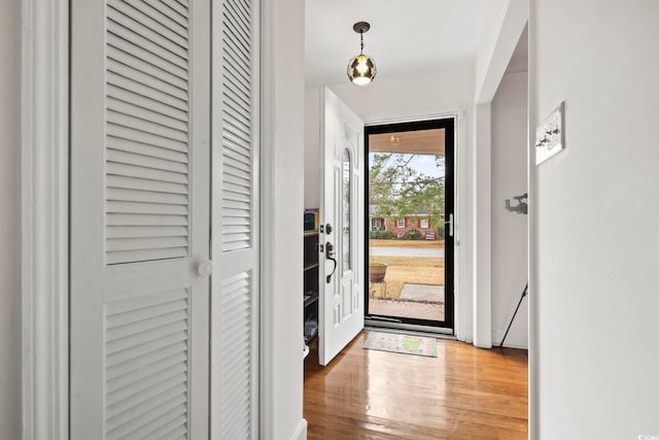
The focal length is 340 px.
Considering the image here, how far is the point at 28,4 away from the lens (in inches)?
20.7

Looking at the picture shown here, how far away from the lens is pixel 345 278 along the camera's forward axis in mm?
3000

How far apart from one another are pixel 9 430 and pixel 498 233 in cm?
330

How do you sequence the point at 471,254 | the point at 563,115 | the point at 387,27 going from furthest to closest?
the point at 471,254
the point at 387,27
the point at 563,115

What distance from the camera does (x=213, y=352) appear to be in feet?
3.25

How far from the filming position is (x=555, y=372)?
1027 mm

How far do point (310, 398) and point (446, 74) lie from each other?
3.03 metres

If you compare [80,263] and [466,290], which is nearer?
[80,263]

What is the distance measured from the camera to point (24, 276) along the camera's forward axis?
20.7 inches

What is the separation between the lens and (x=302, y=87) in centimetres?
167

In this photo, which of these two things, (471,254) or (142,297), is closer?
(142,297)

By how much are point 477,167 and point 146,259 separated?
2916 millimetres

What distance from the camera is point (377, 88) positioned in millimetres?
3484

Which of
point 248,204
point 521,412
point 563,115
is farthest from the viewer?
point 521,412

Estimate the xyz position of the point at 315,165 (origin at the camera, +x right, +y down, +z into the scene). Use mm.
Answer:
(-143, -561, 3480)

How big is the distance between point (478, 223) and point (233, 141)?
2.56 m

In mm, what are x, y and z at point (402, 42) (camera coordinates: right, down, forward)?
(590, -1439, 2752)

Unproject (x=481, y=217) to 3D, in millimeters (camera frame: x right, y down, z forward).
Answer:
(1362, -18, 3037)

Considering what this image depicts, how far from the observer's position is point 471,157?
320 centimetres

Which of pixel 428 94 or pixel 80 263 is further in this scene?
pixel 428 94

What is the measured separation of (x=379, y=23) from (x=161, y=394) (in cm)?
260

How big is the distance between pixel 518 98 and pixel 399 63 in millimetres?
1128

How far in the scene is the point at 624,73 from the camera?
65 cm
